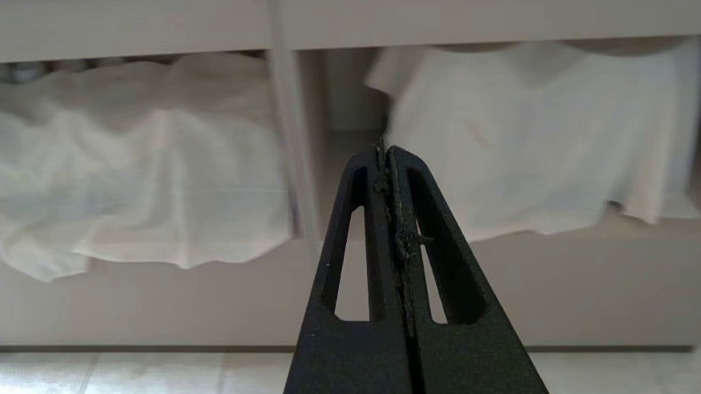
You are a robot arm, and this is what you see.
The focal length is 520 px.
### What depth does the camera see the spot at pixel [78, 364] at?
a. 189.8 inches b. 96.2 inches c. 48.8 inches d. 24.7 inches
c

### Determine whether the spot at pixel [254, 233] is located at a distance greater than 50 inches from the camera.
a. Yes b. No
b

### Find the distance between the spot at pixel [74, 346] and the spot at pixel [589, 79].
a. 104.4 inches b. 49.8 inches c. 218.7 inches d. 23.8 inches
b

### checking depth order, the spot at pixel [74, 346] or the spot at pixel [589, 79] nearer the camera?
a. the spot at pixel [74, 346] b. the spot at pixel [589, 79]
b

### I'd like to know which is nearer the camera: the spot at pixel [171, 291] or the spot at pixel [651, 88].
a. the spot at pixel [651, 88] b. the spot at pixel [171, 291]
a

